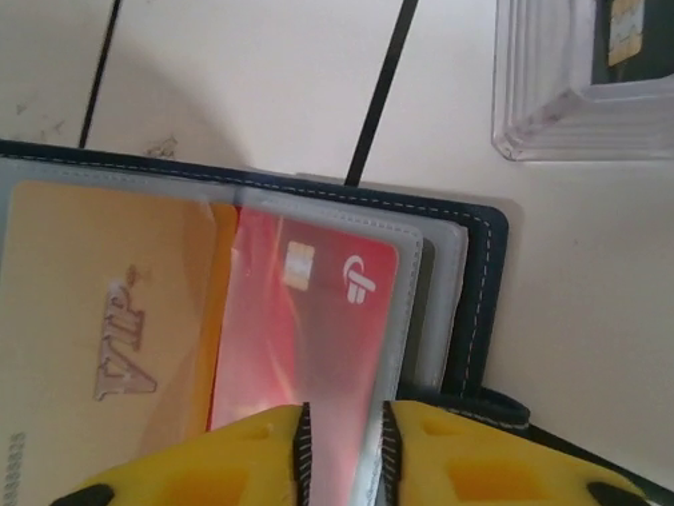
Viewing this image upside down (turned, not mirrored), which side of the red card near (311, 313) is the yellow-orange card marked VIP near (111, 351) on, left or right?
=> right
If you push the yellow-orange card marked VIP near (111, 351) toward the centre of the photo, on which side of it are you, right or left?
=> left
